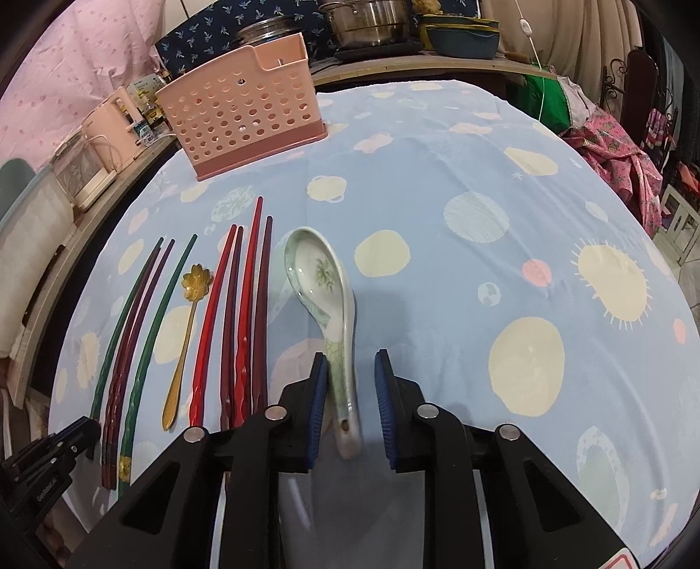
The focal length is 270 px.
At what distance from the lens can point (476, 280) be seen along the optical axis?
0.447ft

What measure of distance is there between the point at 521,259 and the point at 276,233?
168 mm

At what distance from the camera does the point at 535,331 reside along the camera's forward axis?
112mm

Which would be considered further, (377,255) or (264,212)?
(264,212)

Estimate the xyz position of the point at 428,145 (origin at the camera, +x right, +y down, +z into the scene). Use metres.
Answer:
(0.073, -0.141, 0.222)

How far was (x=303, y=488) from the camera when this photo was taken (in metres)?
0.10

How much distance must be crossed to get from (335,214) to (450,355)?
0.412 feet

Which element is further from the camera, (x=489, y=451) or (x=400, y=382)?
(x=400, y=382)

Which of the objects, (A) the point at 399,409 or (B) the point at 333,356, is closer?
(A) the point at 399,409

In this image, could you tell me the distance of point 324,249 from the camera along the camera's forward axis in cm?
14.4

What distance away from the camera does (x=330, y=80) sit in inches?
19.85

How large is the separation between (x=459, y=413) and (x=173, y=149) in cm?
80.3

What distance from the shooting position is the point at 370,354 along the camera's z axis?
0.13m

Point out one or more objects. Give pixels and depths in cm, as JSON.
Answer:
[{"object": "white china spoon", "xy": [315, 271], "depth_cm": 14.9}]

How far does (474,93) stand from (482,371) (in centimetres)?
46.2

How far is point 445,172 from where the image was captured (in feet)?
0.64

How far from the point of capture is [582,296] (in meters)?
0.11

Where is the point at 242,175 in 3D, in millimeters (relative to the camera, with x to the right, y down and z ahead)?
(-123, -133, 265)
